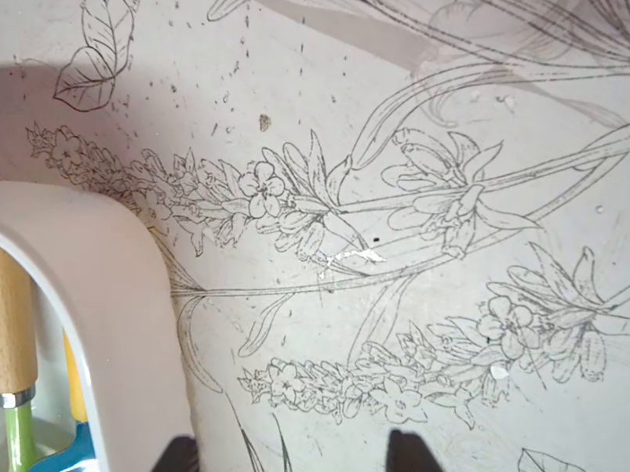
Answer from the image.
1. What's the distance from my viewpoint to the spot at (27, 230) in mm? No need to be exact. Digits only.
193
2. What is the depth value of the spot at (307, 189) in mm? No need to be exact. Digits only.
205
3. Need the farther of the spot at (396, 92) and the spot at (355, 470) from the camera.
spot at (355, 470)
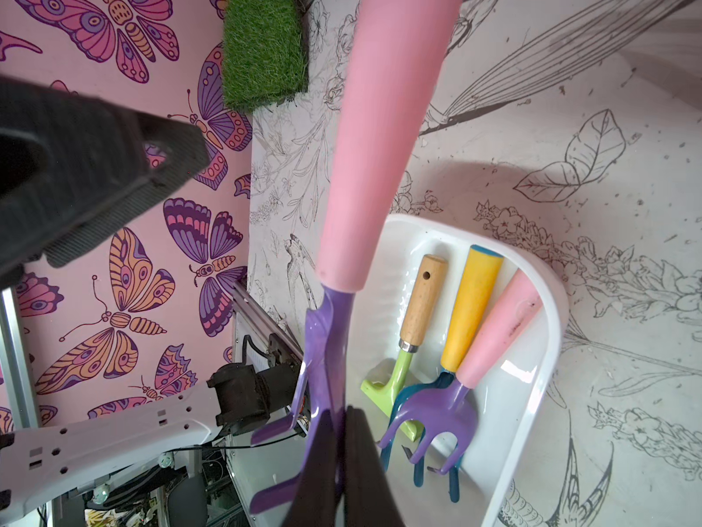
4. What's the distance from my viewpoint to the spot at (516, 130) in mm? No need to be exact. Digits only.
228
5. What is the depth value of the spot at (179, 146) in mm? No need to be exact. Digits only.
94
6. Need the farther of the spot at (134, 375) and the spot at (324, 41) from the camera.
spot at (134, 375)
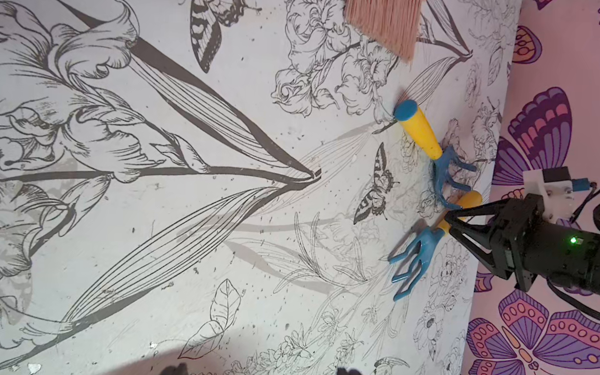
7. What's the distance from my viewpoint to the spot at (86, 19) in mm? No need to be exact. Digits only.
170
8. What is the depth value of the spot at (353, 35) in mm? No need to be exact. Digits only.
319
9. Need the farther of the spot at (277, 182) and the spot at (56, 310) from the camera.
spot at (277, 182)
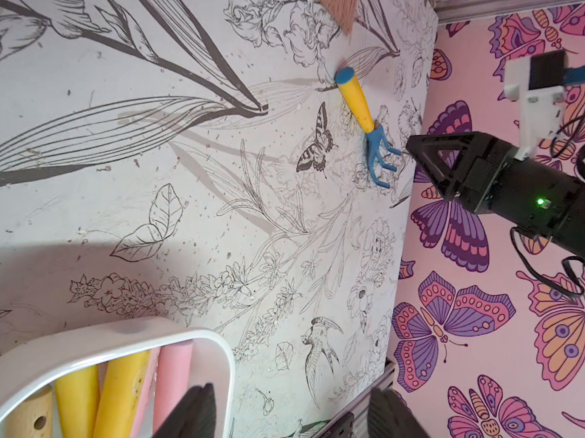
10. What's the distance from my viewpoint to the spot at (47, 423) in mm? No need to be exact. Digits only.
204
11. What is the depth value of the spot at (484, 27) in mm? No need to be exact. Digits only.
646
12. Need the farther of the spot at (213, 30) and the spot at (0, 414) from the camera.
spot at (213, 30)
